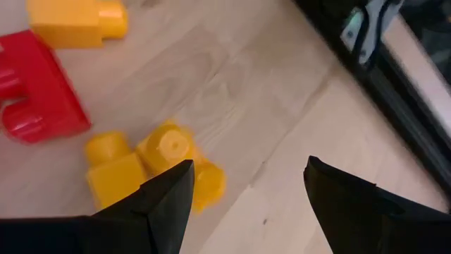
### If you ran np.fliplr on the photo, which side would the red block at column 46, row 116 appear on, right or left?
right

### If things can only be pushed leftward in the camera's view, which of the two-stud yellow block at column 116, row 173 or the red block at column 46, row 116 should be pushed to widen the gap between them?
the red block

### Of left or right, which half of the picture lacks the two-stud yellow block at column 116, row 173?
right

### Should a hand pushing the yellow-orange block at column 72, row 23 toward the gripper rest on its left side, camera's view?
yes

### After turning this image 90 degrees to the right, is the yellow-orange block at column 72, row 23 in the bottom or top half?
top

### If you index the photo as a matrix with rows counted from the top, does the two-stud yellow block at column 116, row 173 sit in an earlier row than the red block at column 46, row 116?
no

